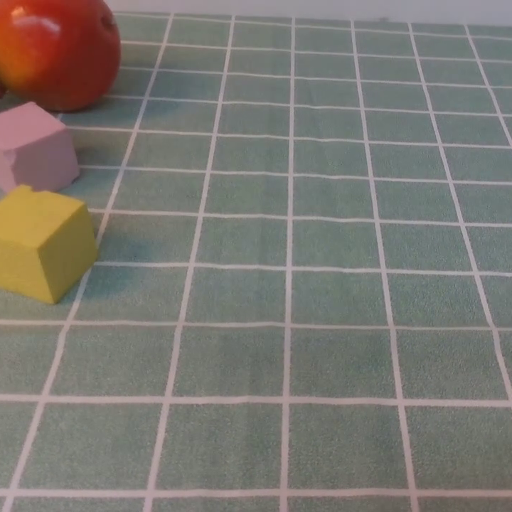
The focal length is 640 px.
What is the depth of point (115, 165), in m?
0.37
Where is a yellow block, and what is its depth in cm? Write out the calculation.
Location: (35, 244)
Opposite edges: (18, 293), (50, 192)
Span in the image = √((50 − 18)² + (293 − 192)²) = 106 px
True span ≈ 4.8 cm
Depth = focal length × true span / span in the image = 640 × 4.8 / 106 = 29.0 cm
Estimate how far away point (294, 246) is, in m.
0.33
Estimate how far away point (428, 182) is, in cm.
38.5
